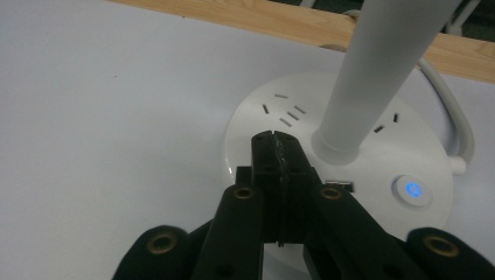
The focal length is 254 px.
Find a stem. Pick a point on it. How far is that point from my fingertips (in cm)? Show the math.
Where the fingertips would meet: at (267, 159), depth ~ 11.2 cm
Stem: at (374, 70), depth ~ 8.1 cm
Forward = object depth - fingertip depth = 8.1 - 11.2 = -3.1 cm
Right of the fingertips ~ 3.2 cm
Down from the fingertips ~ -3.1 cm
Distance = sqrt(forward**2 + right**2 + down**2) = sqrt((-3.1)**2 + 3.2**2 + (-3.1)**2) = 5.4 cm
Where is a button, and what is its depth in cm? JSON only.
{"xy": [412, 189], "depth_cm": 11.6}
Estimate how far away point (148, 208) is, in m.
0.143
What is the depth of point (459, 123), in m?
0.168
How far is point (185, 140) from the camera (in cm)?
16.9
